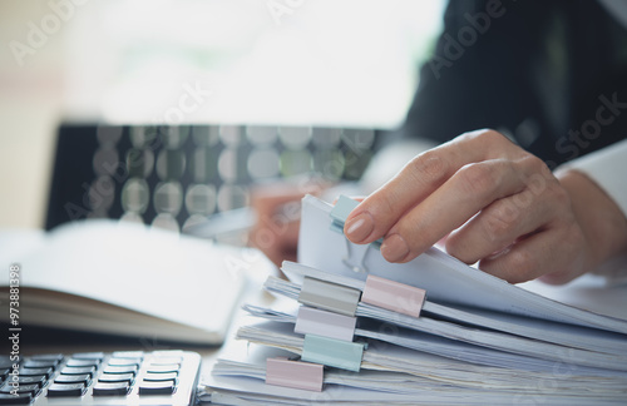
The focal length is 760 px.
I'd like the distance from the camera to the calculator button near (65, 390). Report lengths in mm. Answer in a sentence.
The calculator button near (65, 390) sits about 294 mm away.
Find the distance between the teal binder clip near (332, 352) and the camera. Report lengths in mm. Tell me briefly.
Close to 302 mm.
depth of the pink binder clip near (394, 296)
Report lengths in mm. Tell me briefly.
Depth: 300 mm.
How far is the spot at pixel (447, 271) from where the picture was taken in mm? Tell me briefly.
306 mm from the camera.
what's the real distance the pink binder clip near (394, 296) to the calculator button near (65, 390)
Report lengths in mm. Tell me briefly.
Just about 134 mm.
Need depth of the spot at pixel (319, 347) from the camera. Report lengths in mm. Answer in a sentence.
It's roughly 303 mm from the lens.
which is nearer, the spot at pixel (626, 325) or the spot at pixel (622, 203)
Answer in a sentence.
The spot at pixel (626, 325) is closest.
